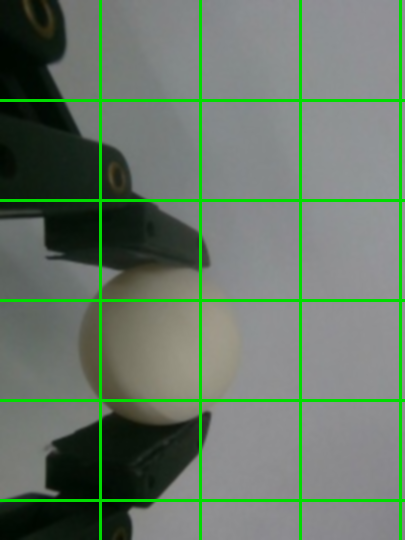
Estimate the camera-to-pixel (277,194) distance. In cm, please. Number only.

20.9

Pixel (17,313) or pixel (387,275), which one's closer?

pixel (17,313)

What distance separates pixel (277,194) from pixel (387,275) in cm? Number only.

12.0

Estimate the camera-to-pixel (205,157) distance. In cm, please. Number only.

18.4

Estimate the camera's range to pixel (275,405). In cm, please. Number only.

23.2

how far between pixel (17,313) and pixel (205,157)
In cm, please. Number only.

11.2

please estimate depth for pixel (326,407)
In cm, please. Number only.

25.7

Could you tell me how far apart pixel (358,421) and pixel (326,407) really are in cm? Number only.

4.4

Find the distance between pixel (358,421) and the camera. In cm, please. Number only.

27.8

